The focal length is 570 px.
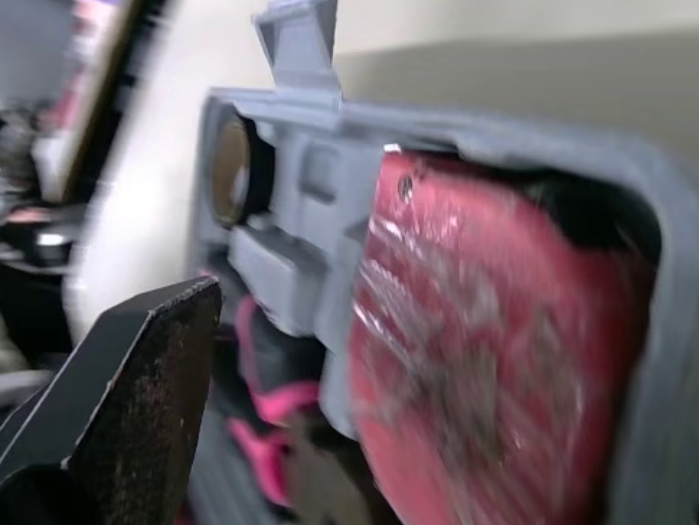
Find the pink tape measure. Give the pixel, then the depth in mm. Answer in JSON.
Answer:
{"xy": [490, 390], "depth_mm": 70}

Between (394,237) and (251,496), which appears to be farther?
(251,496)

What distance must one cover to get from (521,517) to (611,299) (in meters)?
0.029

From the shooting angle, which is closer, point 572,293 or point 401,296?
point 572,293

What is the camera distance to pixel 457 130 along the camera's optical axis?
91 mm

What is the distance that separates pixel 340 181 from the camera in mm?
133

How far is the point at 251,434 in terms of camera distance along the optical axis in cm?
15.8

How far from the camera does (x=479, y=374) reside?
0.072 meters

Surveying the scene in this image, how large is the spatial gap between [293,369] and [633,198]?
95 mm

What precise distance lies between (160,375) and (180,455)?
0.048ft

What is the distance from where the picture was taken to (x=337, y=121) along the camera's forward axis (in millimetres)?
123

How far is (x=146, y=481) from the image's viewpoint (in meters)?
0.068

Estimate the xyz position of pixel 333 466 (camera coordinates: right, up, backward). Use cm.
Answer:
(-0.3, -4.2, -11.6)

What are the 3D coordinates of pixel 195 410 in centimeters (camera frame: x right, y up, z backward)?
(-2.4, -2.3, -8.7)

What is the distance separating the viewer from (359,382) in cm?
9.8

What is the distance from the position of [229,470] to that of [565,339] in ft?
0.478

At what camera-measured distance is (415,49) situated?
6.77 inches

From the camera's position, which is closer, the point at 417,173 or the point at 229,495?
the point at 417,173
